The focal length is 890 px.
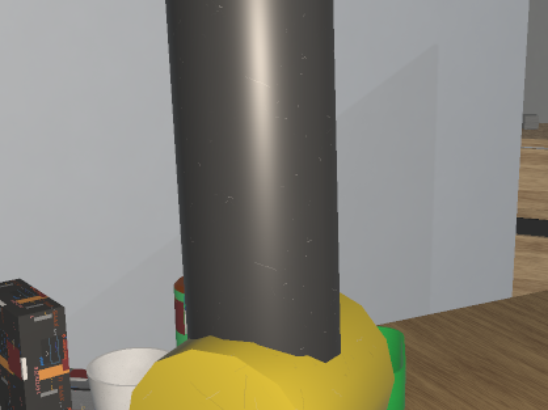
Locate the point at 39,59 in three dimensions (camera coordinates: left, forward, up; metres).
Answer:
(0.314, 1.185, 0.195)

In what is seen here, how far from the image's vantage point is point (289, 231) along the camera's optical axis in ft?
1.410

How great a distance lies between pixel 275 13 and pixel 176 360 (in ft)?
0.573

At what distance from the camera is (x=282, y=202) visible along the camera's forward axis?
1.398ft

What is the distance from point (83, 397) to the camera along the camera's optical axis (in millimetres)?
831

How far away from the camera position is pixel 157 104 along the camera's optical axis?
4.183 ft

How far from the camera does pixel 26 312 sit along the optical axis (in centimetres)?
67.7

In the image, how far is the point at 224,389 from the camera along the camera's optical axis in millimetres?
430

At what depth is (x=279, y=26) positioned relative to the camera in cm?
40.8

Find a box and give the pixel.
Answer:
(22, 368)

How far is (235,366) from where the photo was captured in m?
0.424

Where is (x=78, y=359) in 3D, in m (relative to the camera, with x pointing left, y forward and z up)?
(0.289, 1.298, -0.228)
